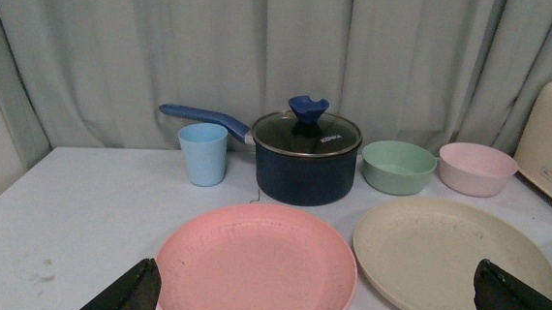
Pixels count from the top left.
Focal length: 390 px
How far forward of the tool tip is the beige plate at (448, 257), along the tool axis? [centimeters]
~29 cm
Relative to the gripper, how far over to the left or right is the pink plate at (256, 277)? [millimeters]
29 mm left
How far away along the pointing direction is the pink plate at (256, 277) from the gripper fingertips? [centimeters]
~26 cm
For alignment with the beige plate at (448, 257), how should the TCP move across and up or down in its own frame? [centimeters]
21 cm right and 25 cm down
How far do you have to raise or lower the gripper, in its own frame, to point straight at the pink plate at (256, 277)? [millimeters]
254 mm down
